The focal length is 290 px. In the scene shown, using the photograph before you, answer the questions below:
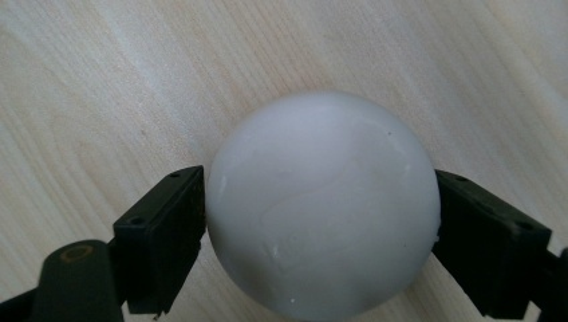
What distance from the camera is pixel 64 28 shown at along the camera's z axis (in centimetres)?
10.4

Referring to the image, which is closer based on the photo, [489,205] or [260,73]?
[489,205]

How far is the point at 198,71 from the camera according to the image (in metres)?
0.106

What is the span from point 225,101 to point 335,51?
0.043m

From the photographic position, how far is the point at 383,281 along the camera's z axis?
0.070m

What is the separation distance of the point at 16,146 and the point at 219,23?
0.296 feet

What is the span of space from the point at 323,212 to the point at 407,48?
72 millimetres

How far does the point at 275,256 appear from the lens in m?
0.069

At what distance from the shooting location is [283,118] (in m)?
0.070

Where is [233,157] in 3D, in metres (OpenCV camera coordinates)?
(-0.012, -0.001, 0.070)

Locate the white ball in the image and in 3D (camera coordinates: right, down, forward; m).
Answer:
[323,204], at (0.009, 0.010, 0.068)

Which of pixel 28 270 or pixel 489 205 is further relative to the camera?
pixel 28 270

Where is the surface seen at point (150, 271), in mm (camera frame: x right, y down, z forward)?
(-29, 24, 63)

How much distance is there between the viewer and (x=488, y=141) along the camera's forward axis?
0.352 feet

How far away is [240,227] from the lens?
7.0 cm

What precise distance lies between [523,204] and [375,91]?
0.072 meters

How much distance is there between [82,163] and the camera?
0.111 meters
